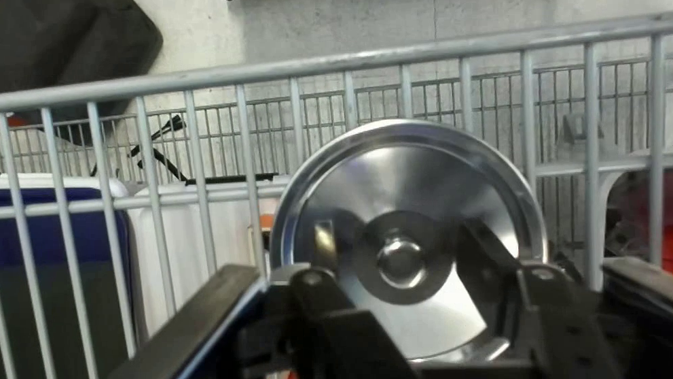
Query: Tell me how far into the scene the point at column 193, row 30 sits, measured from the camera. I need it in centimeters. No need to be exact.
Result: 91 centimeters
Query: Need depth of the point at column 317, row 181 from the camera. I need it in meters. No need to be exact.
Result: 0.18 meters
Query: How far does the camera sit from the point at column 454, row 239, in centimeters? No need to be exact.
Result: 18 centimeters
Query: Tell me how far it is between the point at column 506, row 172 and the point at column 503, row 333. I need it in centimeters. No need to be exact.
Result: 6 centimeters
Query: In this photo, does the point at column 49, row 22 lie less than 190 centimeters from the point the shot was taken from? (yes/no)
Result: yes
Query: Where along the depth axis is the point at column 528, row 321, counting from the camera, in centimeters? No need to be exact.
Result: 10 centimeters
